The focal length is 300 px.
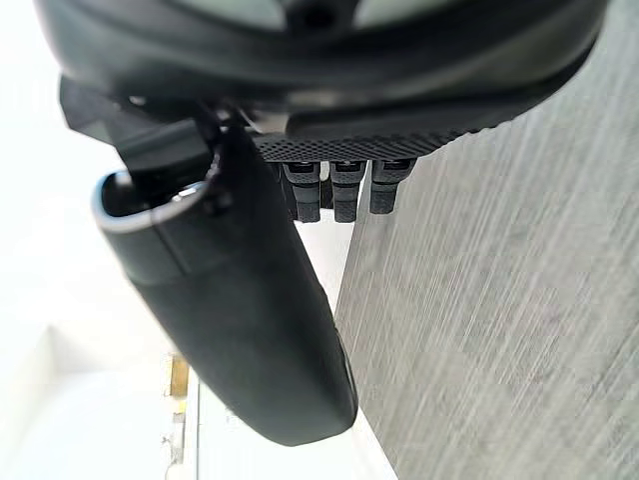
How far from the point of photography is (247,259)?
0.047 meters

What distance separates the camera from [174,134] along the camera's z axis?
0.051 metres

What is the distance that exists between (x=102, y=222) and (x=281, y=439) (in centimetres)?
5.6

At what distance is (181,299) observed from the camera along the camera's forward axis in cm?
4.7

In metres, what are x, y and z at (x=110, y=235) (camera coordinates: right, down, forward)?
(-0.030, -0.001, 0.042)

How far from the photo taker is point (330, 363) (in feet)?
0.205

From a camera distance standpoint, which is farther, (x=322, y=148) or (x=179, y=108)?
(x=322, y=148)

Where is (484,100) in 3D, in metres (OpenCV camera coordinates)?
(0.029, -0.026, 0.054)

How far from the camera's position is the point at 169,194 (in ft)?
0.184

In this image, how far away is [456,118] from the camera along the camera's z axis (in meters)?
0.059

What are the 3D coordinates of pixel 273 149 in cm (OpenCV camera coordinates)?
(-1.4, -2.7, 8.4)

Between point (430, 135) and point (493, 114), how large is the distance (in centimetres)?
1.4

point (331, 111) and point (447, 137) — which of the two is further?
point (447, 137)

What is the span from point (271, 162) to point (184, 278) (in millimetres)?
70

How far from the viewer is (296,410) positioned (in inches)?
2.42

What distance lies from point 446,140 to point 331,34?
5.5 cm

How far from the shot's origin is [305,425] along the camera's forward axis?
0.064 meters

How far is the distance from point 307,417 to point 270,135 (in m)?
0.060

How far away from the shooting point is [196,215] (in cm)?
4.2
